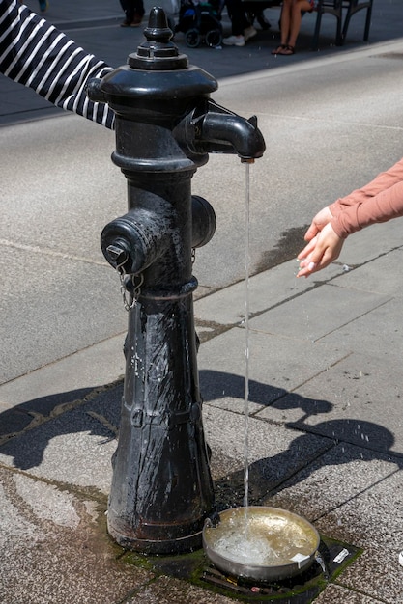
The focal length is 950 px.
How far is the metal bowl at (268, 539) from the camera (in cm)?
293.2
